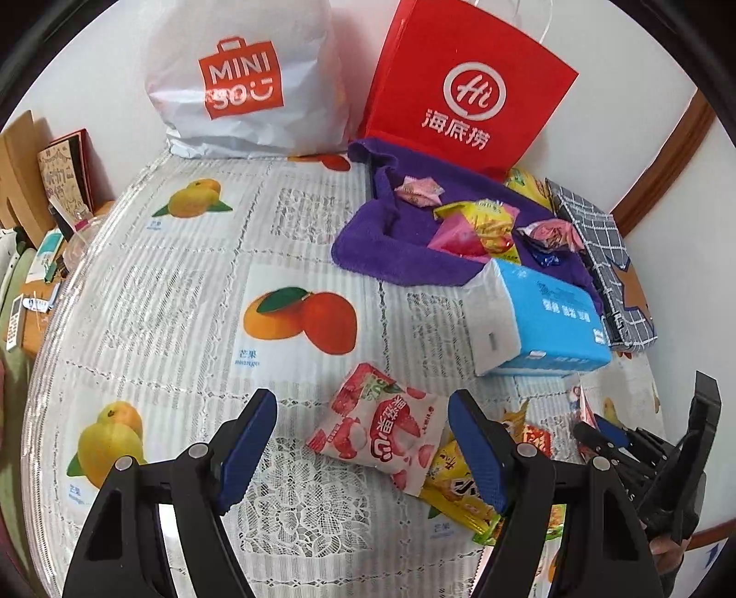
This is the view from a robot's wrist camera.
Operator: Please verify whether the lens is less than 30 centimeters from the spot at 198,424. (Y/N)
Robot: Y
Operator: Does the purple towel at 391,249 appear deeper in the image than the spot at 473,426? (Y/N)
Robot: Y
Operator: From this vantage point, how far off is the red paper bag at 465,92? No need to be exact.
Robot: 25 centimeters
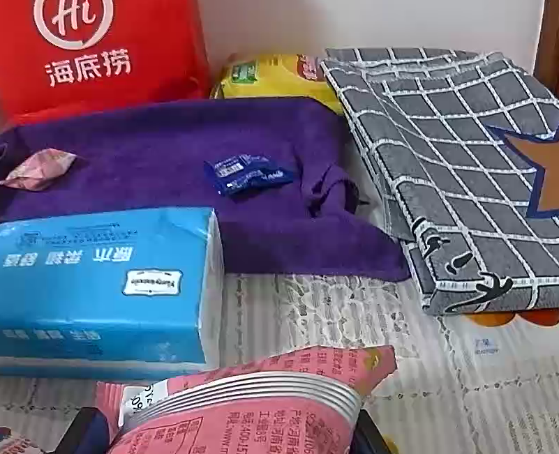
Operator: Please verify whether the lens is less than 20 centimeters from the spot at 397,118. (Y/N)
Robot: N
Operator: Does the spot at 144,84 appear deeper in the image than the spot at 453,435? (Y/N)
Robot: Y
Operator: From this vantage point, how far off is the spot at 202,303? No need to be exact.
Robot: 19 centimeters
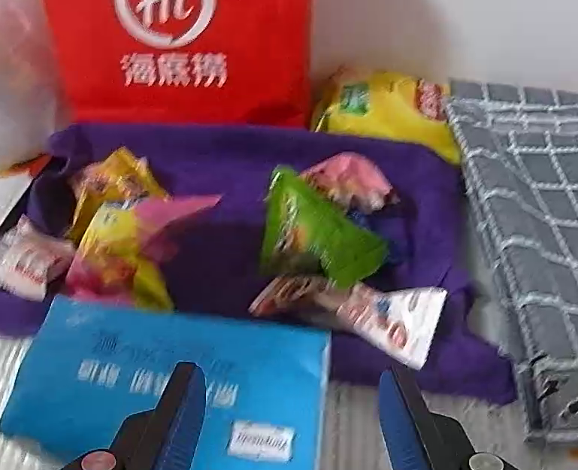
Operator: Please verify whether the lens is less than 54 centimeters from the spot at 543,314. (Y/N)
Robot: Y
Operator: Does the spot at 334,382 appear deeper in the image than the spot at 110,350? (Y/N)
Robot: Y
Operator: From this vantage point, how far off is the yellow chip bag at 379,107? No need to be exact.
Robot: 41 centimeters
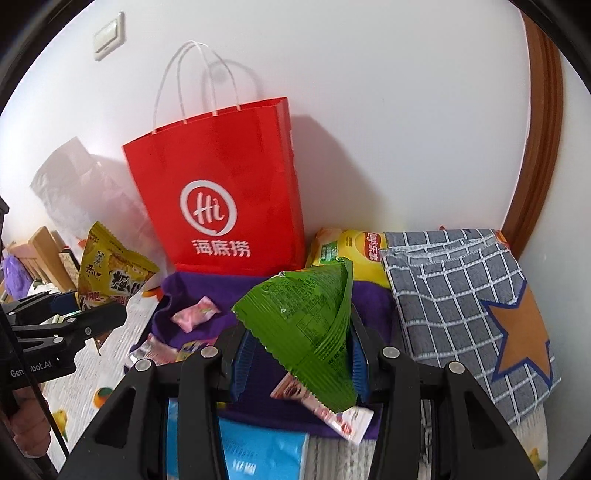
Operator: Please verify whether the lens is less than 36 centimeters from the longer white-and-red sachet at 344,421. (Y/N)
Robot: Y
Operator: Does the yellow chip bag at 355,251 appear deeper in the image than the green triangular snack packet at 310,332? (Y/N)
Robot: Y
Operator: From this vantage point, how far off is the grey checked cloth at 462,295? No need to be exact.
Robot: 27 centimeters
